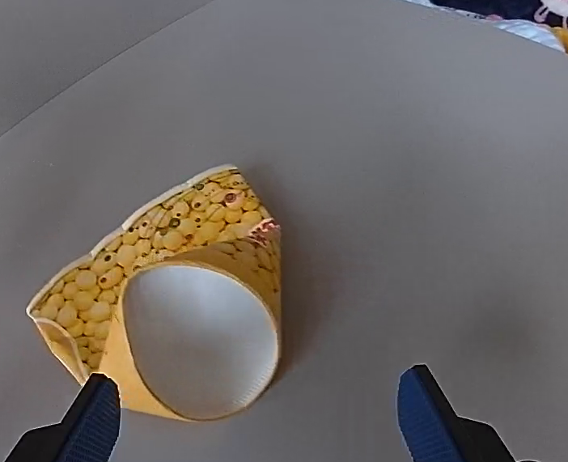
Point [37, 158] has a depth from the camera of 271 millimeters.
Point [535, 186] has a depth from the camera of 191 millimeters.
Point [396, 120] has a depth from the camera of 232 millimeters.
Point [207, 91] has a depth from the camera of 279 millimeters.
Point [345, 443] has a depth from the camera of 140 millimeters.
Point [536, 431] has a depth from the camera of 130 millimeters.
